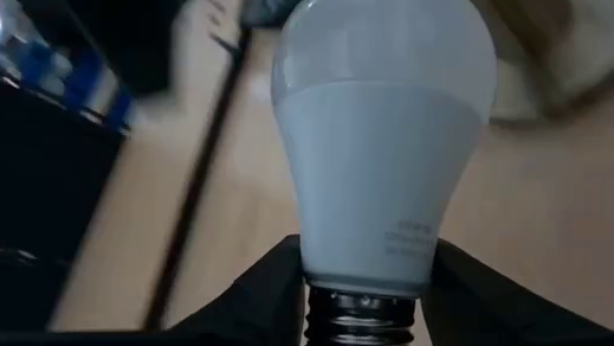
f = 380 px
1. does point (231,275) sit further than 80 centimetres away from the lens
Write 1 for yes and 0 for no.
0
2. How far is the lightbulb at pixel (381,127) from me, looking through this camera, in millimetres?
80 millimetres
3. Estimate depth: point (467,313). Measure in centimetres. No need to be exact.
7 centimetres
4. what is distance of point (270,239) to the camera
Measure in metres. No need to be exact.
0.36 metres
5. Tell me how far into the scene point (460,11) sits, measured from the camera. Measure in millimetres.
82 millimetres
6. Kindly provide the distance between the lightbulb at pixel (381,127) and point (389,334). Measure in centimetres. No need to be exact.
4 centimetres
